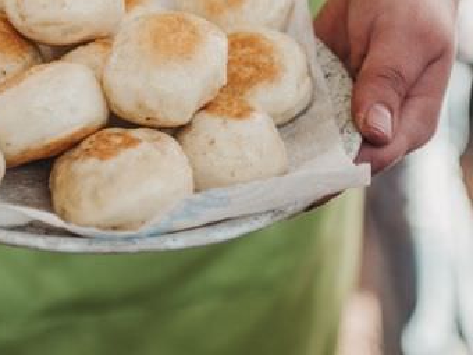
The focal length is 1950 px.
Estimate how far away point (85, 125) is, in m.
0.999
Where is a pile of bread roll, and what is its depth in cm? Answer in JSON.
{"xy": [95, 81], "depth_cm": 101.3}
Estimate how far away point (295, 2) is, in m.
1.137
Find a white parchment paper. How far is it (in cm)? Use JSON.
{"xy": [29, 181], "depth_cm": 100.1}
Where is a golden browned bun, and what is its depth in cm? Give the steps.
Location: (120, 178)
Endpoints: (52, 192), (189, 166)
Span in the image = √((189 - 52)² + (192 - 166)²) = 139 px
Real span ≈ 6.9 cm
Distance from the camera = focal length × real span / span in the image = 1950 × 6.9 / 139 = 96.8 cm
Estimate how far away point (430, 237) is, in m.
1.452
